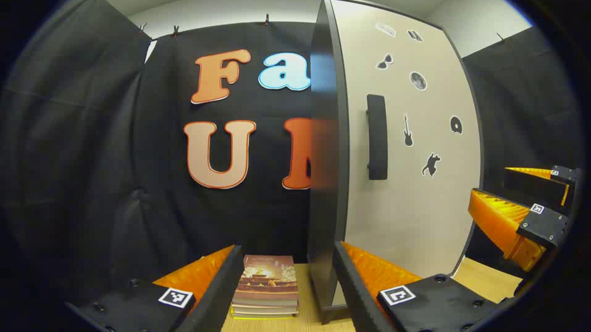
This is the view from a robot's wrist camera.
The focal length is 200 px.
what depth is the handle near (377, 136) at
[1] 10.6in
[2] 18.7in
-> 1
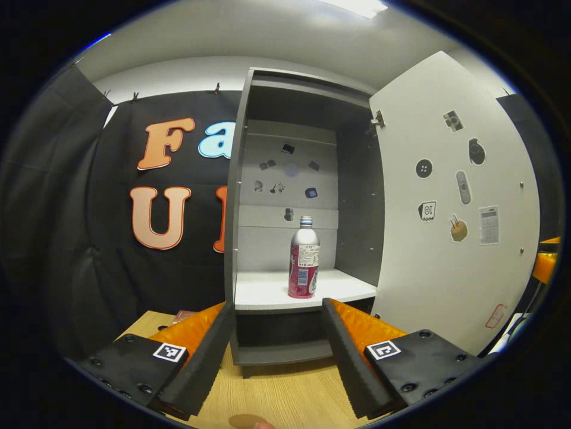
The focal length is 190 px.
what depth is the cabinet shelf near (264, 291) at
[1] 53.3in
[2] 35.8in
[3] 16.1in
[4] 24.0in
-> 3
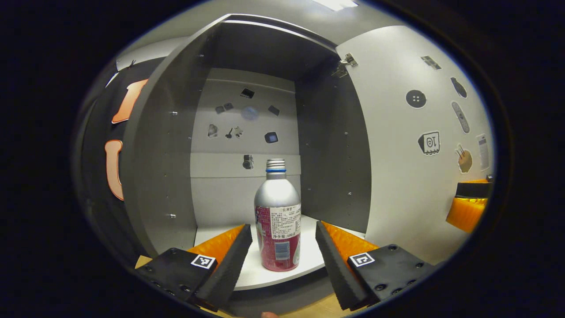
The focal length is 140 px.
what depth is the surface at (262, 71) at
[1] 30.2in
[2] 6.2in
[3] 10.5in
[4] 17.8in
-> 4
